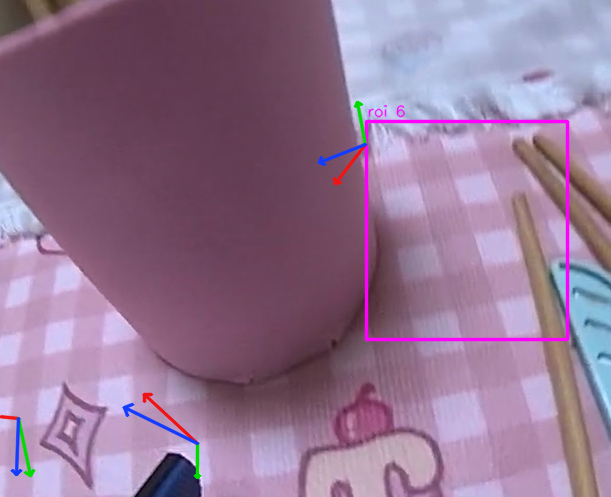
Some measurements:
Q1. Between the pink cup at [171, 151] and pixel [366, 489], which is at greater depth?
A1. Pixel [366, 489].

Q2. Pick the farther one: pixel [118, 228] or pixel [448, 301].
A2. Pixel [448, 301].

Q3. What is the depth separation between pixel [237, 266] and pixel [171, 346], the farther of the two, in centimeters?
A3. 2.6 cm.

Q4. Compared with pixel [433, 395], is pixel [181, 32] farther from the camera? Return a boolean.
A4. False

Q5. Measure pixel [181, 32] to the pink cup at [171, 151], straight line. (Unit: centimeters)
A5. 2.1 cm.

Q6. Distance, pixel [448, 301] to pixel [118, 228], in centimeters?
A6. 9.3 cm.

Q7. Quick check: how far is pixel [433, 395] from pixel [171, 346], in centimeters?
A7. 7.0 cm.

